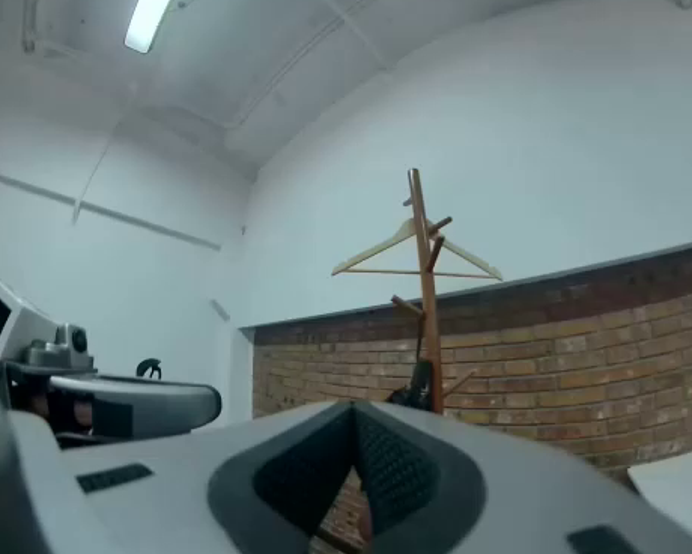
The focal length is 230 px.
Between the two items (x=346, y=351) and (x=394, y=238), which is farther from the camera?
(x=346, y=351)

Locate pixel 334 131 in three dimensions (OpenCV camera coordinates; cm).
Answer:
(-8.5, -107.5, 153.1)

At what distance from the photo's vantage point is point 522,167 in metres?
0.66

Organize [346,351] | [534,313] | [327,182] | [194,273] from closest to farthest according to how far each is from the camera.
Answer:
[534,313] → [346,351] → [327,182] → [194,273]

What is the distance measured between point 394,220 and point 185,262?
1.70m

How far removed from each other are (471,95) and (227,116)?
201.2cm

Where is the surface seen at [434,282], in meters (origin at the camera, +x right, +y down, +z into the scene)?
(0.199, 0.011, 0.495)

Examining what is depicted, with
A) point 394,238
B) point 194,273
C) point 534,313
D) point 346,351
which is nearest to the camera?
point 394,238

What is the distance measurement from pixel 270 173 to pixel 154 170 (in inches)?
42.80

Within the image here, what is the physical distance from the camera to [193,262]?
171.8 centimetres

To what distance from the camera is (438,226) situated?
554 mm

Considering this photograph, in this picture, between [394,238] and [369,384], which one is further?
[369,384]

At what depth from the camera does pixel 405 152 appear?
1.04 metres

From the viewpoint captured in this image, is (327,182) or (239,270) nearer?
(327,182)

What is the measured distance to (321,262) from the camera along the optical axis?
1.25 m

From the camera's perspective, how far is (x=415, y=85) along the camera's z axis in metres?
1.10

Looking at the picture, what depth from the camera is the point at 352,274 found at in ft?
3.53

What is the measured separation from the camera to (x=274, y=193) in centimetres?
191.2

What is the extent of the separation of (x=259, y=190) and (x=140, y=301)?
4.909 feet

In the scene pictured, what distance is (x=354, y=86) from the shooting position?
152.9 centimetres

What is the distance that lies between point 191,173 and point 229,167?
43.1 cm

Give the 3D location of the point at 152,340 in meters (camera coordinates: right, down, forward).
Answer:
(-1.420, 0.453, 1.335)

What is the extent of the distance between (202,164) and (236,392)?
215.8 cm
